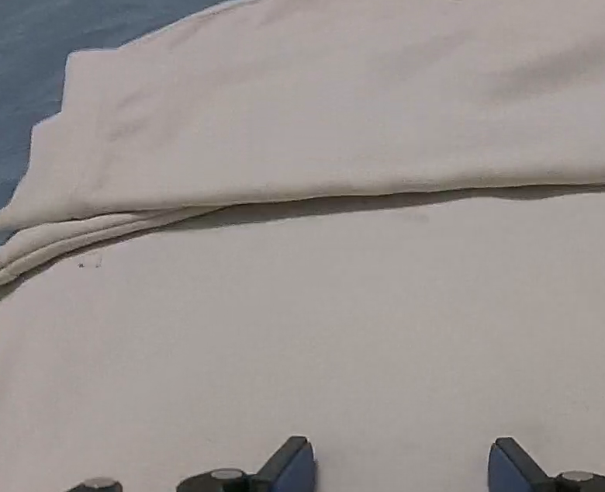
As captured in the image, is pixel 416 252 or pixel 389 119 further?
pixel 389 119

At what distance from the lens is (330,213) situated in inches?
8.17

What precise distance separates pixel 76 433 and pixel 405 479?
98mm

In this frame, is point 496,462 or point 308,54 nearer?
point 496,462

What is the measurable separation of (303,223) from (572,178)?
0.332ft

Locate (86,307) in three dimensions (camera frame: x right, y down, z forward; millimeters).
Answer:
(-77, 20, 194)

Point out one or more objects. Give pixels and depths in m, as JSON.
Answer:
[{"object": "white shirt", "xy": [406, 301], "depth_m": 0.173}]

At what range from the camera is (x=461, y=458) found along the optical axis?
0.135 metres

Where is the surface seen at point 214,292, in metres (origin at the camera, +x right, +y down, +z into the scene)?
(-0.029, 0.015, 0.188)

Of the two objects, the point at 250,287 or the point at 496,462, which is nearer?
the point at 496,462

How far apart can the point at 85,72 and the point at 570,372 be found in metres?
0.322

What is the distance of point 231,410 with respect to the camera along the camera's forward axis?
6.18 inches

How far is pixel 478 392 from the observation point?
147mm

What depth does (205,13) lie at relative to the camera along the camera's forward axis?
36.9 cm

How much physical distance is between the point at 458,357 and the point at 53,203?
0.602 feet

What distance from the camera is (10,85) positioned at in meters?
0.354

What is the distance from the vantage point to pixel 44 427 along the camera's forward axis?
162mm

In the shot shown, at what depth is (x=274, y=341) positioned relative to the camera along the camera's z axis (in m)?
0.171
